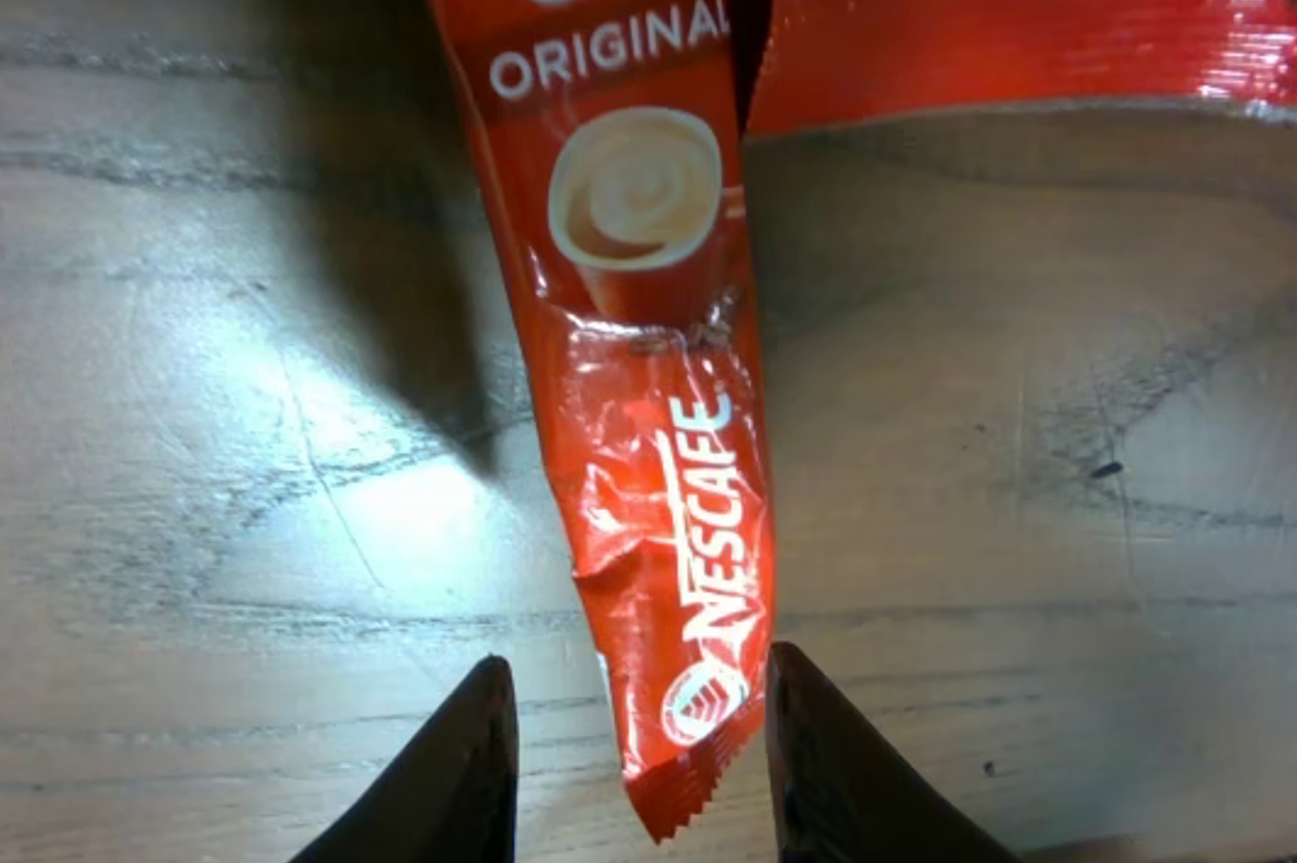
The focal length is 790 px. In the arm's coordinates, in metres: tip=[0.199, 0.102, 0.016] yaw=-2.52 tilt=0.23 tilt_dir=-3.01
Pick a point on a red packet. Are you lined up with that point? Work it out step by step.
Red packet: at (593, 69)
Going straight down, the gripper lands at: (612, 687)
Offset right in the image ≈ 0.001 m
Offset up in the image ≈ 0.070 m
Image right, in the arm's axes = (cos(yaw), sin(yaw)) = (cos(-2.52), sin(-2.52)) = (-0.813, -0.582)
Image up, in the arm's axes = (-sin(yaw), cos(yaw)) = (0.582, -0.813)
Move = offset right × image right + offset up × image up = 0.001 × (-0.813, -0.582) + 0.070 × (0.582, -0.813) = (0.040, -0.057) m
Target = tip + move = (0.199, 0.102) + (0.040, -0.057) = (0.239, 0.045) m
Length of the move = √(0.040² + (-0.057)²) = 0.070 m
Lined up (within 0.02 m)? 0.070 ≥ 0.02, so no
